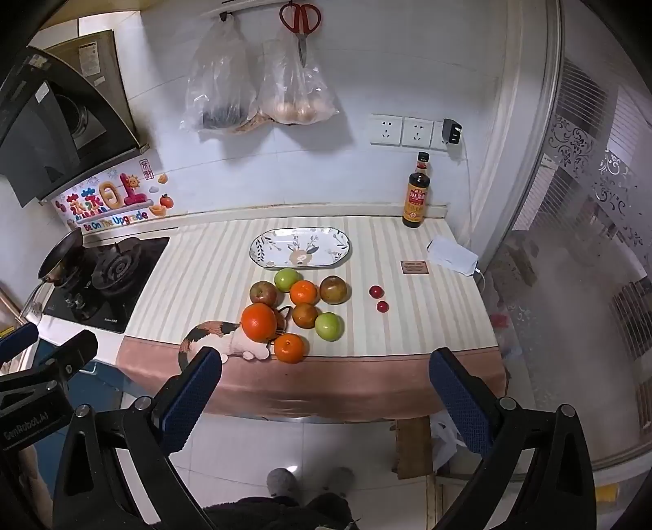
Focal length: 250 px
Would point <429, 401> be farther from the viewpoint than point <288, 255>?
no
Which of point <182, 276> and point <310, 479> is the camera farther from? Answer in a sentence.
In terms of distance to the camera, between point <182, 276> and point <310, 479> the larger belongs to point <310, 479>.
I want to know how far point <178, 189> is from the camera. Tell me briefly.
Looking through the camera, point <178, 189> is about 0.725 m away.
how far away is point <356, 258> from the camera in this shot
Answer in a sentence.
From the viewpoint of this photo, point <356, 258> is 0.686 m away.
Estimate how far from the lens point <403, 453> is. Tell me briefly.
The range from the camera to point <403, 453> is 0.750 m.
